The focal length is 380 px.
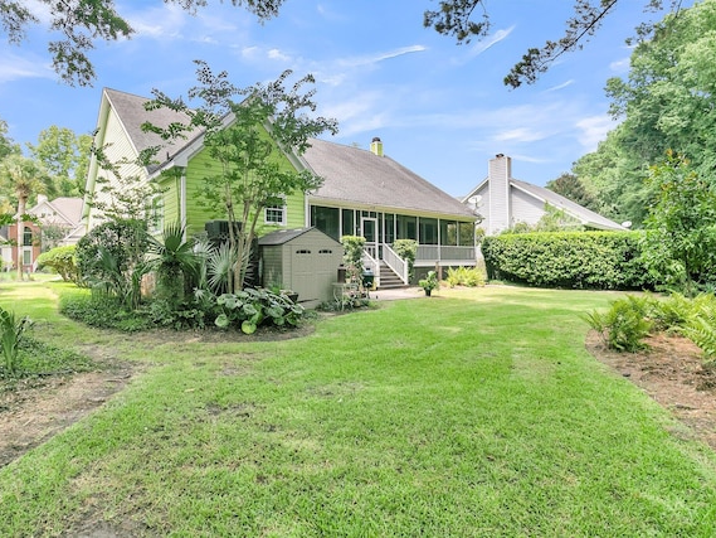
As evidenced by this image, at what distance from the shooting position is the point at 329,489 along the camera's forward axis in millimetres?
2295

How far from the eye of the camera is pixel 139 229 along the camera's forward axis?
8778 mm

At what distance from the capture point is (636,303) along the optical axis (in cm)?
620

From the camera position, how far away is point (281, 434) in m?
3.01

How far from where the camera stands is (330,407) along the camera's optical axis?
11.5 feet

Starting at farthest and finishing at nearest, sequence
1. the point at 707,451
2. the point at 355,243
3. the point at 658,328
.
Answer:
the point at 355,243, the point at 658,328, the point at 707,451

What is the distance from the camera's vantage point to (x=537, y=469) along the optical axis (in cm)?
251

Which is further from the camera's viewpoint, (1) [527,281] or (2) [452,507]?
(1) [527,281]

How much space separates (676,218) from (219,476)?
801 centimetres

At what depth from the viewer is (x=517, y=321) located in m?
7.94

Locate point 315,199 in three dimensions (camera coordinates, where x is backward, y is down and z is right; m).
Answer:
(-14.67, -2.66, -1.65)

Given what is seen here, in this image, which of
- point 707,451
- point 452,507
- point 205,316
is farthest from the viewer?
point 205,316

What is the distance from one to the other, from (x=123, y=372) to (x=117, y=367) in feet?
0.96

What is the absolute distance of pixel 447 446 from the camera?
279cm

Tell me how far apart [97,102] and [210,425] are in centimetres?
1635

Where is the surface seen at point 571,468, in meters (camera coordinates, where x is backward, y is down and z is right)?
(-2.54, 1.31, 1.41)

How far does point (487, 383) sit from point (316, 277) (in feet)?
21.7

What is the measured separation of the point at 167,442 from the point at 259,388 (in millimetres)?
1233

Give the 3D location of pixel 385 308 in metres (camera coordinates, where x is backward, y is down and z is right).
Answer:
(-10.12, 1.03, 0.73)

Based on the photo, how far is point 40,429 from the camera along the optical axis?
10.4 ft

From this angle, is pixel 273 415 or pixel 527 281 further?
pixel 527 281

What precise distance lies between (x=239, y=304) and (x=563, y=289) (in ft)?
45.8

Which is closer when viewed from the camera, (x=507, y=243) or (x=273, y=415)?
(x=273, y=415)
